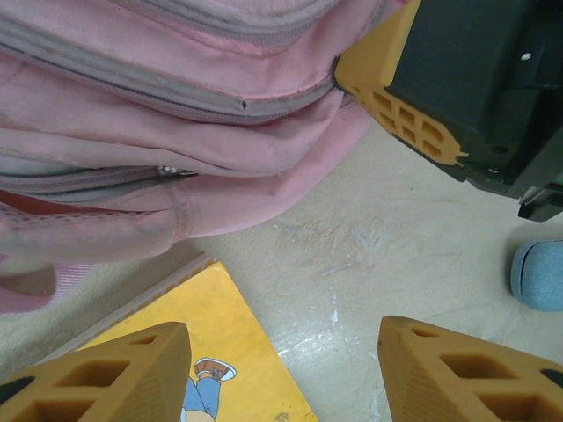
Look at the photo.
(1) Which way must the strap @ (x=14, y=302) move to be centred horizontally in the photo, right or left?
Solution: right
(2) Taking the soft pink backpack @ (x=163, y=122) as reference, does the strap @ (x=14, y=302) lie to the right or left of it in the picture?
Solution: left
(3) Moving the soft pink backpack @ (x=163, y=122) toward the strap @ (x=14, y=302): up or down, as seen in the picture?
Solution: down
